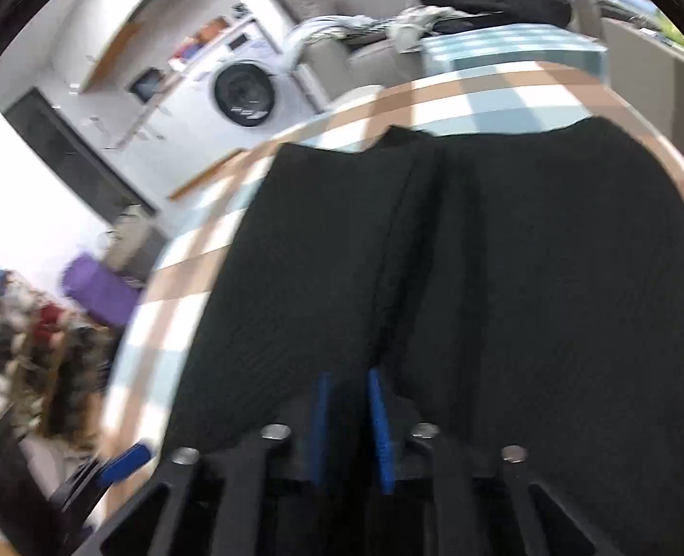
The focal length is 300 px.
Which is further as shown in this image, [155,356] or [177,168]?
[177,168]

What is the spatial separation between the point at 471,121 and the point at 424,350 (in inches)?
10.05

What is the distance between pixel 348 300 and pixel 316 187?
4.01 inches

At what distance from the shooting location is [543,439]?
8.3 centimetres

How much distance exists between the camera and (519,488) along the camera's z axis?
0.153 feet

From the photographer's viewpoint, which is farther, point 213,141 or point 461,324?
point 213,141

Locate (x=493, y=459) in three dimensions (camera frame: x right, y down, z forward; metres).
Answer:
(0.041, 0.049, 0.061)

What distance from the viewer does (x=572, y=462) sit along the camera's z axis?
0.071 m

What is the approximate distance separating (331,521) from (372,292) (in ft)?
0.354

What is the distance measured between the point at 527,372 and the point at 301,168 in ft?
0.683

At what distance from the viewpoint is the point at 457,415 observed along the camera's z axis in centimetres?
10.7

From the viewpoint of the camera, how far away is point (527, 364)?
0.104 metres

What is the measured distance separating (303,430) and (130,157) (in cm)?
314.6

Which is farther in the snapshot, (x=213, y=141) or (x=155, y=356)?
(x=213, y=141)

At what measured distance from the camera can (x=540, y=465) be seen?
0.253 ft

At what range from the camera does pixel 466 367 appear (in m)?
0.117

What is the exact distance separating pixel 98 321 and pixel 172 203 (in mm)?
1677

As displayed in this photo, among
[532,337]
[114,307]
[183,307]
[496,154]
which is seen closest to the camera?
[532,337]

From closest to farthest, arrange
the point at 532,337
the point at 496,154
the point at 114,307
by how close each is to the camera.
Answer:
1. the point at 532,337
2. the point at 496,154
3. the point at 114,307

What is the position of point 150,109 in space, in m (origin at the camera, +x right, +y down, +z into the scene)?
(-1.521, -1.385, 1.688)

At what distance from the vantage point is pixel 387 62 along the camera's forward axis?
1150 millimetres

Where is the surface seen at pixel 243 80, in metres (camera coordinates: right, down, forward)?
(-0.633, -1.294, 1.507)

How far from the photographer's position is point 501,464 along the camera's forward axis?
2.25 inches
